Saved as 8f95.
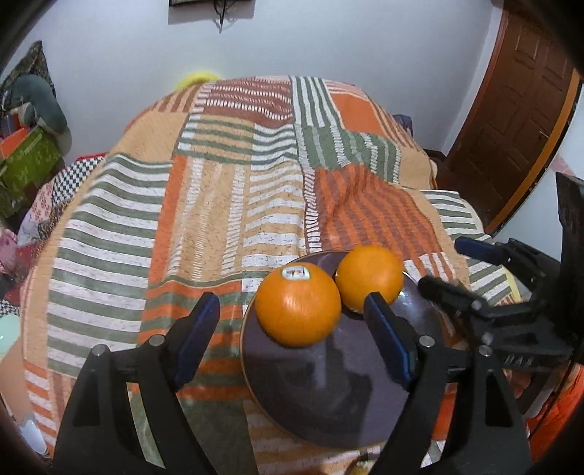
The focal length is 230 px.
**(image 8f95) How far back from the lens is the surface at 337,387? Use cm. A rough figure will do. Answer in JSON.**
{"result_cm": 15}

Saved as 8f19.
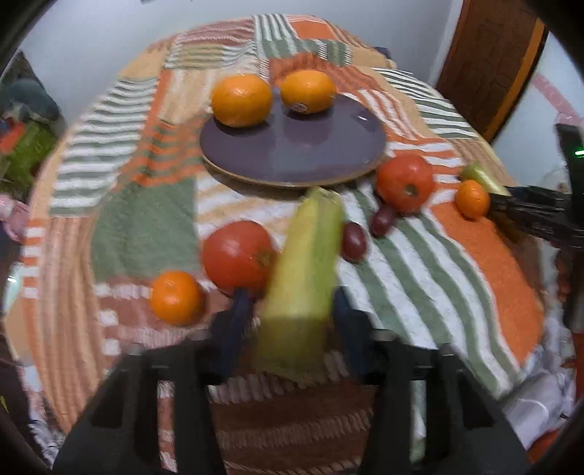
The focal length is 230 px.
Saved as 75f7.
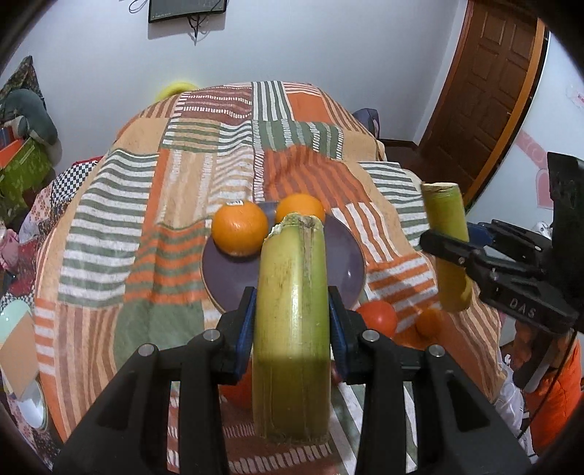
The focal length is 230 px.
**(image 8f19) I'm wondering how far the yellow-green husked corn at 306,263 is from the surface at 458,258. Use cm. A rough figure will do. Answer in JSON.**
{"result_cm": 12}

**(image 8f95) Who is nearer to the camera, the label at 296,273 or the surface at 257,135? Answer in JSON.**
{"result": "label at 296,273"}

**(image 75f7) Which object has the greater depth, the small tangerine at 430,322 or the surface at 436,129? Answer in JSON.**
{"result": "surface at 436,129"}

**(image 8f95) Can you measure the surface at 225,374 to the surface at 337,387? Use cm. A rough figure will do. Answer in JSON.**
{"result_cm": 9}

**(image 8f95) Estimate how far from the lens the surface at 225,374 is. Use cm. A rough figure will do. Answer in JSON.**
{"result_cm": 15}

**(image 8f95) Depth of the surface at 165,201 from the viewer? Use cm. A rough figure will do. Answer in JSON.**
{"result_cm": 25}

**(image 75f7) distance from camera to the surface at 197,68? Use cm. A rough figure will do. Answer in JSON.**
{"result_cm": 88}

